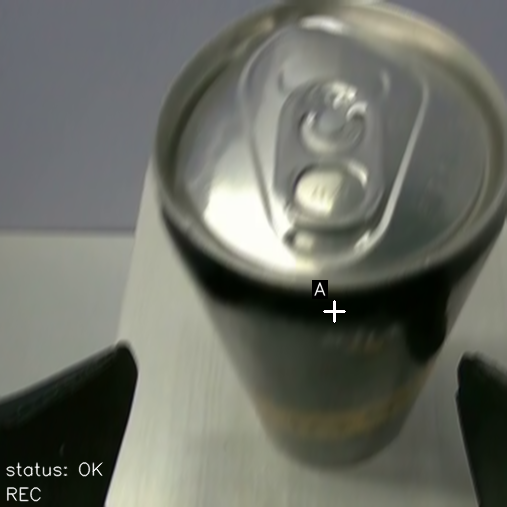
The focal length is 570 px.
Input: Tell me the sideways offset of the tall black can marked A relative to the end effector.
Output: 0.3 in right.
